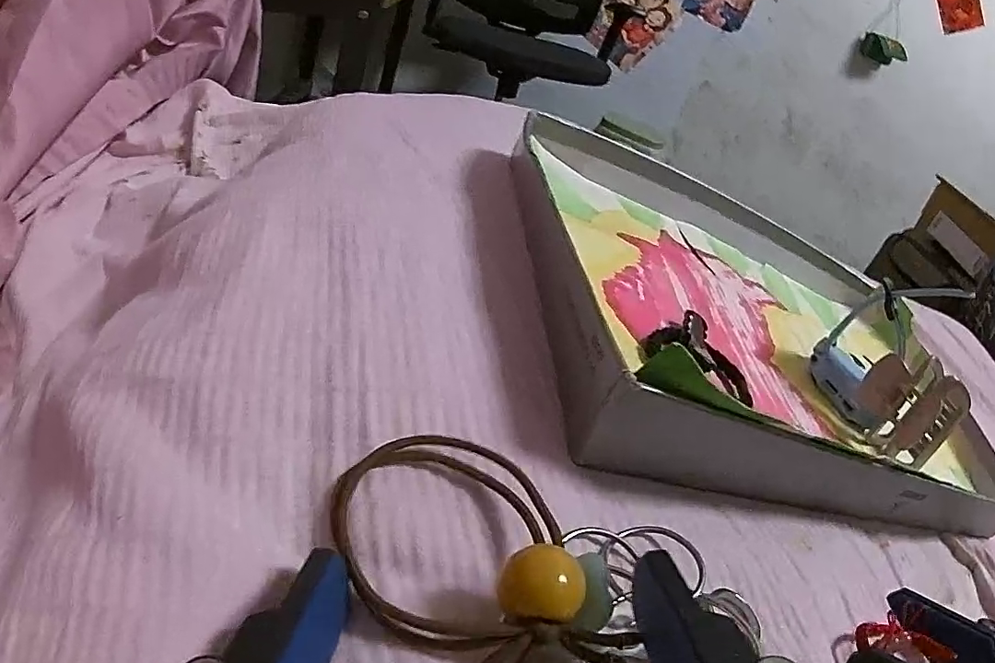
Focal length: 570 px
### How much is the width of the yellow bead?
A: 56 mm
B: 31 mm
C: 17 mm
C

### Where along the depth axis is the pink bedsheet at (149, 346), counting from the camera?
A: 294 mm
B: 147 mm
B

